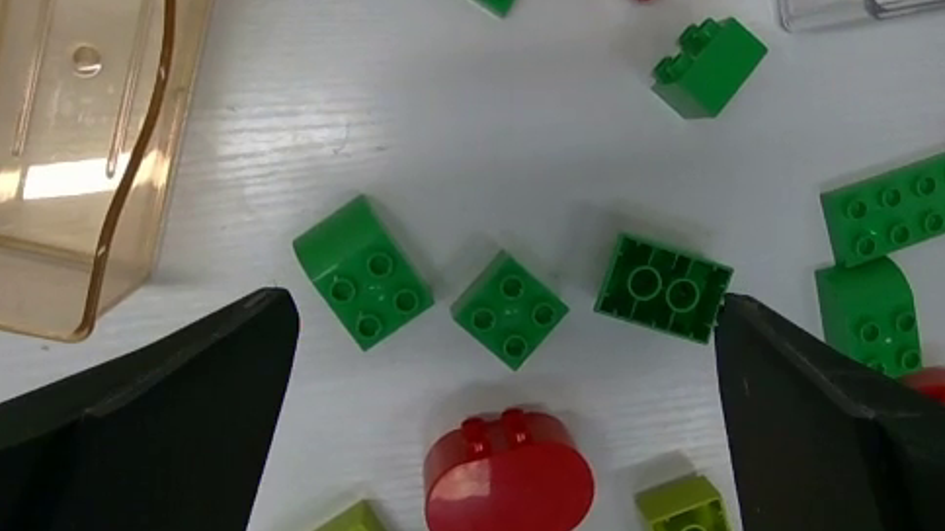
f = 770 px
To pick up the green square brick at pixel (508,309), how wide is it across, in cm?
~3.4 cm
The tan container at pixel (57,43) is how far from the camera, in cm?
~26.7 cm
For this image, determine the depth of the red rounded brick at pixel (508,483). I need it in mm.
~279 mm
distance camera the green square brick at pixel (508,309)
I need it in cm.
~28.3 cm
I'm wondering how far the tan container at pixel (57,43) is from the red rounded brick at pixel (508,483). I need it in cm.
~22.4 cm
